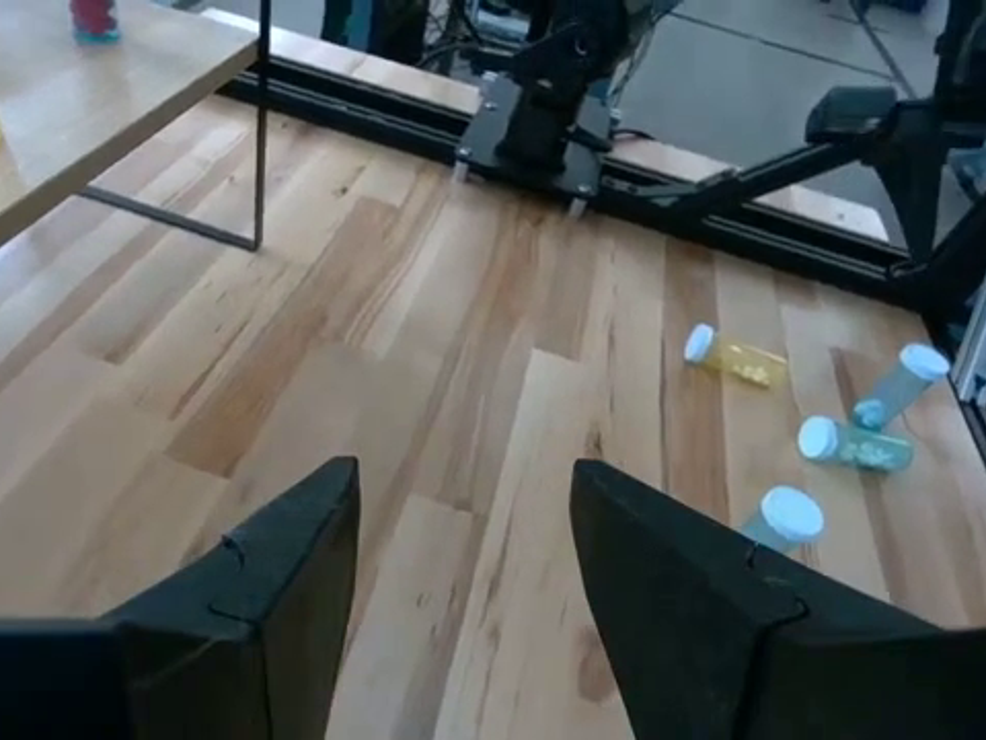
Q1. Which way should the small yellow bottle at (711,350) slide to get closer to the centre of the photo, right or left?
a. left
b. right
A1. a

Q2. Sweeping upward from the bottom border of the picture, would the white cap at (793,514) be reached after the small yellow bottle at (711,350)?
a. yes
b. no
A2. b

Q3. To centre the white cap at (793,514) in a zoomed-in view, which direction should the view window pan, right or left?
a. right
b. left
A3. a

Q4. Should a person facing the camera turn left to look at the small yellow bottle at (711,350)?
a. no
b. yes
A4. b

